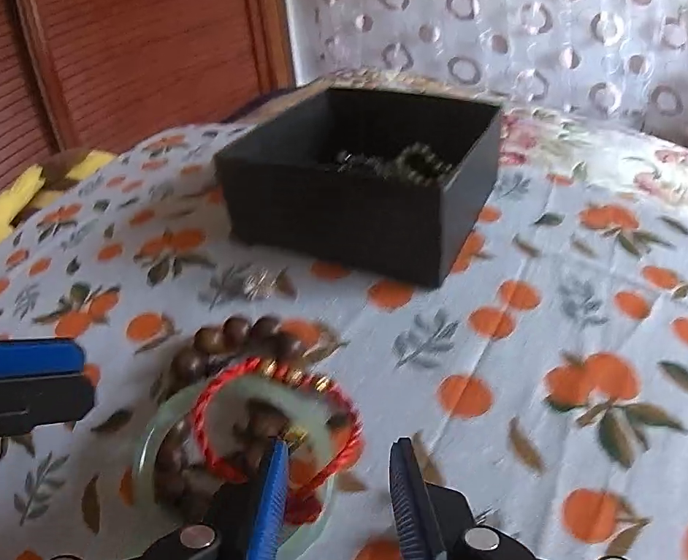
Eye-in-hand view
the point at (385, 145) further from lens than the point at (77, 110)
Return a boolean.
false
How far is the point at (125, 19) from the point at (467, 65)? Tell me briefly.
Just about 155.2 centimeters.
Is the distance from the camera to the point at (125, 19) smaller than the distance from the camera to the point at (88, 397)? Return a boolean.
false
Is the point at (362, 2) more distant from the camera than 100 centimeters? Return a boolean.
true
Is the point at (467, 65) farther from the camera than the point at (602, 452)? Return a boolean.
true
